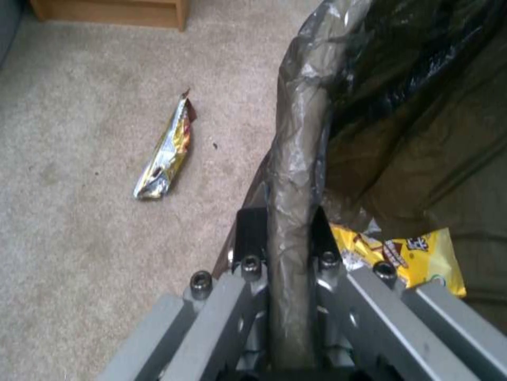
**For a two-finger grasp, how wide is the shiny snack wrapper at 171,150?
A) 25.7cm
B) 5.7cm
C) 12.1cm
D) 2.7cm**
B

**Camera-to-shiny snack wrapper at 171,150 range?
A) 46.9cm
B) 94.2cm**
A

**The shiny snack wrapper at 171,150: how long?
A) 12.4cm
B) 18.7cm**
B

